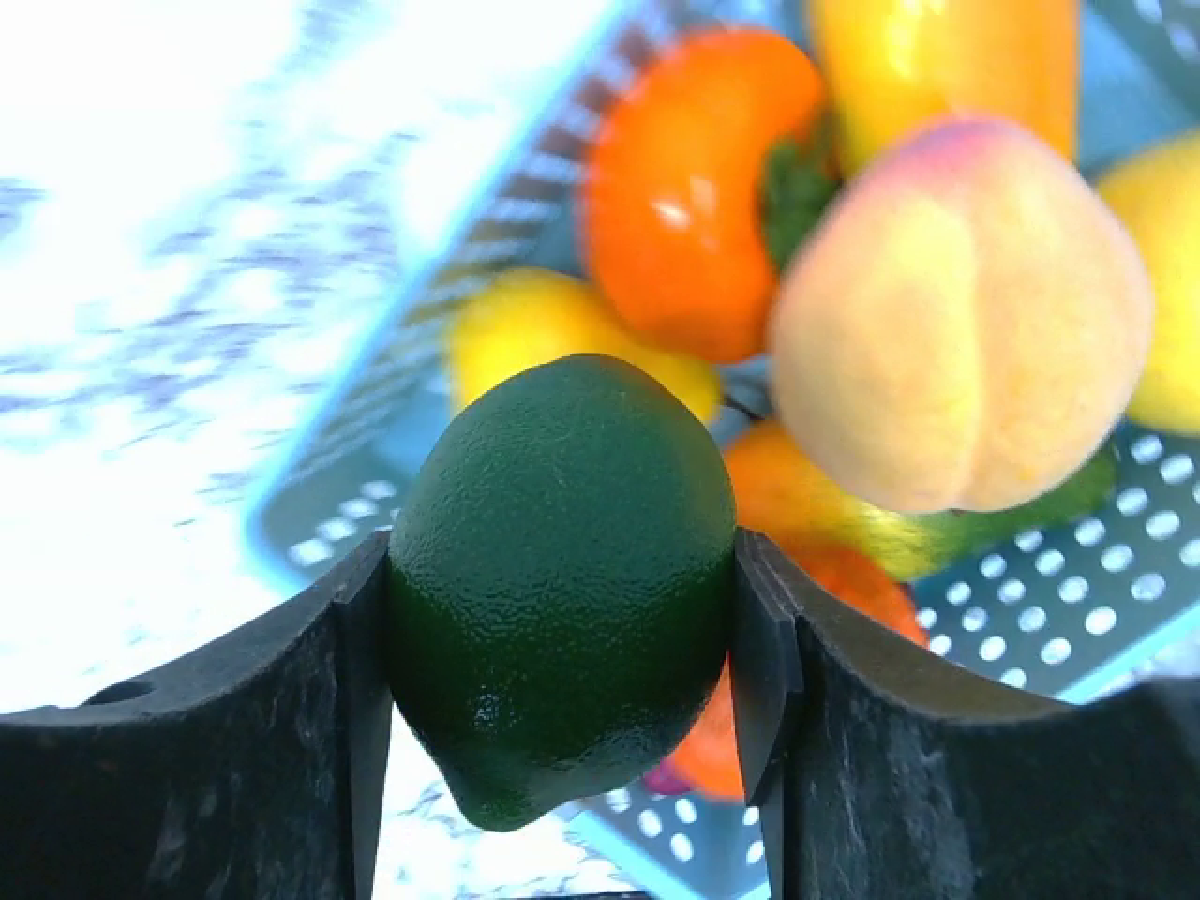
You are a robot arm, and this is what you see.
Query: teleop here, will the peach-coloured fruit at pixel (964, 310) fit between the pads at 0.05 m open? Return JSON.
Result: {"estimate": false}
Query: I'd like to know which is nearer the camera: the basket or the orange pepper at pixel (906, 64). Return JSON.
Result: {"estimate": "orange pepper"}
Query: How distant is the orange pepper at pixel (906, 64) from the peach-coloured fruit at pixel (964, 310)? Give it in m. Return JSON.
Result: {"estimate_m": 0.079}
